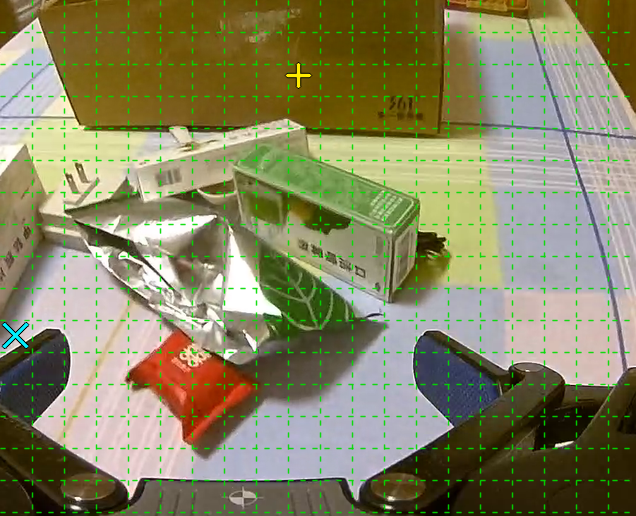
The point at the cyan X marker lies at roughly 30 centimetres from the camera.
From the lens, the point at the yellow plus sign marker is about 39 centimetres away.
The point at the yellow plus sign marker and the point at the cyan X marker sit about 28 centimetres from each other.
